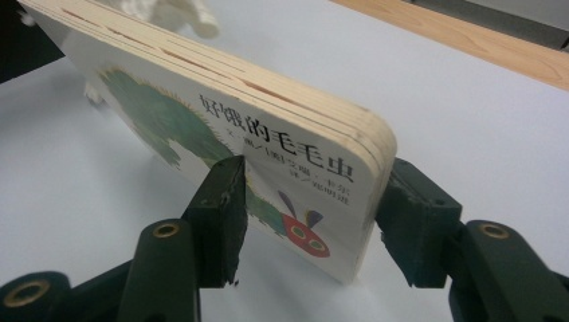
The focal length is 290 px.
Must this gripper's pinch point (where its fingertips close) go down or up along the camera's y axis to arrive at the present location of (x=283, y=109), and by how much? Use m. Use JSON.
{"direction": "up", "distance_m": 0.019}

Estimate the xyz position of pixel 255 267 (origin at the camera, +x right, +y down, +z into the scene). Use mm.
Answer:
(-17, 64, 174)

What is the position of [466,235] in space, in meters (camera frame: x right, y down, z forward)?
(0.042, 0.017, 0.067)

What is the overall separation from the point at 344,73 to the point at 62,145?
0.878 ft

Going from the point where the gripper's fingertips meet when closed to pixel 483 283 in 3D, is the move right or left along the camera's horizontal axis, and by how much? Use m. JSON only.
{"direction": "right", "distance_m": 0.030}

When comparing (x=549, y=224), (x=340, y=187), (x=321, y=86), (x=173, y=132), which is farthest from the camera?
(x=321, y=86)

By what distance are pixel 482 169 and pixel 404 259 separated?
16.2 centimetres

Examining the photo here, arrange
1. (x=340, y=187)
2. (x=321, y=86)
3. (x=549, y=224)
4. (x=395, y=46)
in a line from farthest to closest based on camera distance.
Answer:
(x=395, y=46)
(x=321, y=86)
(x=549, y=224)
(x=340, y=187)

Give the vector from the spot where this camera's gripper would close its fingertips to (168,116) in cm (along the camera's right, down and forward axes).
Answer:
(-6.1, -2.7, 1.8)

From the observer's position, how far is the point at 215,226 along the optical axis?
7.1 centimetres

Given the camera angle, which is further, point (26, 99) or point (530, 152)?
point (26, 99)

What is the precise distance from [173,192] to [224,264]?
156 millimetres

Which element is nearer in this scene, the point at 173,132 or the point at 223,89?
the point at 223,89

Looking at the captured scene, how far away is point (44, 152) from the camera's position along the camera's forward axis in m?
0.257

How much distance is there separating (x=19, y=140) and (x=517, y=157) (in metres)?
0.417

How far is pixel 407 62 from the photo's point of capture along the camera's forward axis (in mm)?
284

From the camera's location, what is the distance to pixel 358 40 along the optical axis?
0.316 m

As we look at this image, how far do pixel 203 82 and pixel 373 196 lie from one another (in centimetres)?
5.5

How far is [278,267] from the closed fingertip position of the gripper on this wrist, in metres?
0.084

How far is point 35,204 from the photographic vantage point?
8.70 inches

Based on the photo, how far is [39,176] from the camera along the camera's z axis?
23.9 centimetres

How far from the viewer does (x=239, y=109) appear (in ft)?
0.258

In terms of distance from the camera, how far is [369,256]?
6.76 inches

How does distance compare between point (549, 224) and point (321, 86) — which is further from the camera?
point (321, 86)

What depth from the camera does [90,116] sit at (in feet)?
0.924

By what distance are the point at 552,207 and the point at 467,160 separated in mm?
53

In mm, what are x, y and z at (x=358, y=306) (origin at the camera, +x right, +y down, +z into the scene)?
(40, 79, 156)
